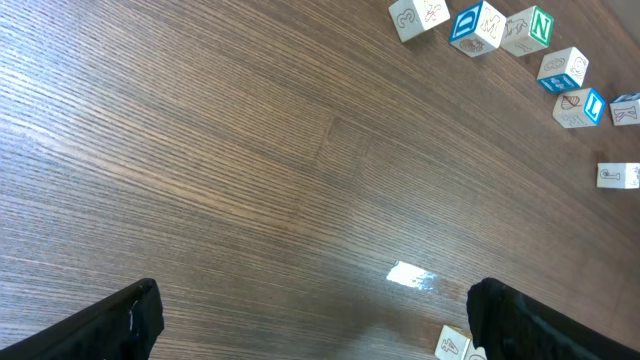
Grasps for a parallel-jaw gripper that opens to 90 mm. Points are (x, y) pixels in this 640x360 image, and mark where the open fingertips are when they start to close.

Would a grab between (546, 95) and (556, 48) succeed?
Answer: Yes

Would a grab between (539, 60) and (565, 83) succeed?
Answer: Yes

